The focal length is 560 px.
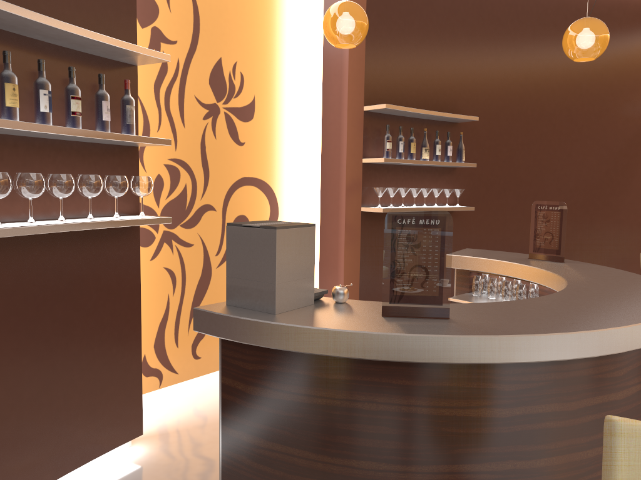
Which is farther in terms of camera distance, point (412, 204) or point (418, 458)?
point (412, 204)

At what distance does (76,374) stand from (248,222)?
136 centimetres

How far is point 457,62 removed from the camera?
547 centimetres

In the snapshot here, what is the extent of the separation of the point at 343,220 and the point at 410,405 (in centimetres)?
407

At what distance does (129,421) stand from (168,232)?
1.53 meters

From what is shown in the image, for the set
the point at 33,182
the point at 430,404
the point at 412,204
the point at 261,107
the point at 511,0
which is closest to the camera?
the point at 430,404

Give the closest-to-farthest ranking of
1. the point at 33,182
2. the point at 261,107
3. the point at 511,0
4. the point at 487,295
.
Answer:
the point at 33,182
the point at 487,295
the point at 261,107
the point at 511,0

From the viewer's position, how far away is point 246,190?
4829mm

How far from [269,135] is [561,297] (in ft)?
10.3

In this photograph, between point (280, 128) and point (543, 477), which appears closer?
point (543, 477)

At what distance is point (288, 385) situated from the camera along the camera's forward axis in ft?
6.80

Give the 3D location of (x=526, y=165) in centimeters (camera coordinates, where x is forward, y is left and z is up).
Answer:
(606, -224, 81)

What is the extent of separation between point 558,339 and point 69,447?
7.93 ft

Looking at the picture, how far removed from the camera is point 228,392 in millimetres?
2228

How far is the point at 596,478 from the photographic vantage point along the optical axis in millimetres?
2140

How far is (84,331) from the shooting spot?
2.89m

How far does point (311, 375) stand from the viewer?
2033 millimetres

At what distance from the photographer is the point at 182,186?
14.2 ft

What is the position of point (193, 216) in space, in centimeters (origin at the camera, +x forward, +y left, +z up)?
(442, 101, 19)

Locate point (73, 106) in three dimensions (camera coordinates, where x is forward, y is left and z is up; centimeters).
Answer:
(257, 114, 62)

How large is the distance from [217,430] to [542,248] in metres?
2.53

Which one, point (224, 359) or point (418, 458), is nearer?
point (418, 458)

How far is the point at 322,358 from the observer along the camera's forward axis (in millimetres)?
2014
